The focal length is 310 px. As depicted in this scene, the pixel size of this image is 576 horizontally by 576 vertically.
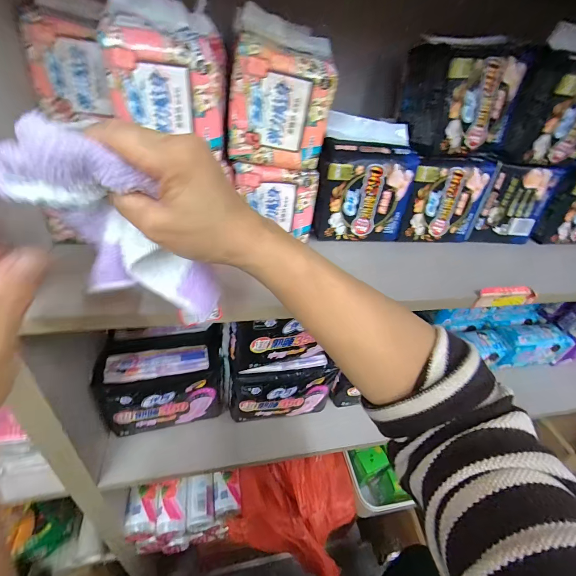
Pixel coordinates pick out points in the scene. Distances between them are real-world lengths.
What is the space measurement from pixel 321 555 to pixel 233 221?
2.311ft

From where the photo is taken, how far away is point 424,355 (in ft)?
0.742

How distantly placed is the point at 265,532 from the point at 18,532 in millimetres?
422

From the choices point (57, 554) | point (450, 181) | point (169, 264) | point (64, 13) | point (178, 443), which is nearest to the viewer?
point (169, 264)

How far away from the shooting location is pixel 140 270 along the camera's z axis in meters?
0.218

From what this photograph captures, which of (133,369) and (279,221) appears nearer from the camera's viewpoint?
(279,221)

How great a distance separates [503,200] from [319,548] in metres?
0.699

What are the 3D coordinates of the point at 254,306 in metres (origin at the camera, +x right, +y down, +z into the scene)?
(-0.033, 0.019, 0.310)

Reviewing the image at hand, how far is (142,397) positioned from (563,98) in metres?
0.634

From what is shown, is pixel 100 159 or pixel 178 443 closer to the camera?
pixel 100 159

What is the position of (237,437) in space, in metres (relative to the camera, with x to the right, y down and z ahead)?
(-0.084, 0.249, 0.521)

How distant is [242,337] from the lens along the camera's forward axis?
0.427 metres

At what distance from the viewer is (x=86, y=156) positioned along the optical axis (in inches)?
6.89

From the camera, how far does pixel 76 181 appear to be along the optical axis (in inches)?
7.31

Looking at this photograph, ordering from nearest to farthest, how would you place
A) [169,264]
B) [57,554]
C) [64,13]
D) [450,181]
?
[169,264] < [64,13] < [450,181] < [57,554]

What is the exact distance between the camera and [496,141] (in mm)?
404

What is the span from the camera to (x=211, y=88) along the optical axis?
273 mm

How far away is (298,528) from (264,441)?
0.787 feet

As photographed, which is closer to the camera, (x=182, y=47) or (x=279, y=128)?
(x=182, y=47)

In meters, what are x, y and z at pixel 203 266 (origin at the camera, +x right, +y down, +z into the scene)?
(-0.064, -0.016, 0.238)

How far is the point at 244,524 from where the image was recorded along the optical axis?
1.922 feet

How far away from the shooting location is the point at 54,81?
30.5 cm

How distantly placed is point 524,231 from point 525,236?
11mm
